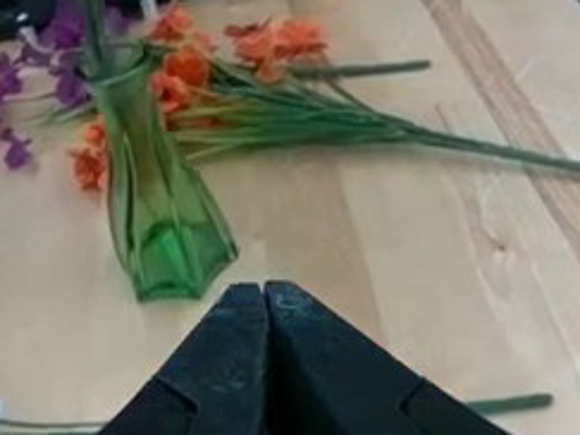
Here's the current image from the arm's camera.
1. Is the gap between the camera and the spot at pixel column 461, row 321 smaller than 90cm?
yes
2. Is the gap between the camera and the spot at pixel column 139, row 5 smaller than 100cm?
yes
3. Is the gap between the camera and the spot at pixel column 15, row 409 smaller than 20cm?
no
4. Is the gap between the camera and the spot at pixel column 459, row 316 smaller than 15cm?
no
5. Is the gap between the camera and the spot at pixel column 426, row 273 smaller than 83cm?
yes
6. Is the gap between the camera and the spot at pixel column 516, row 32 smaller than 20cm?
no
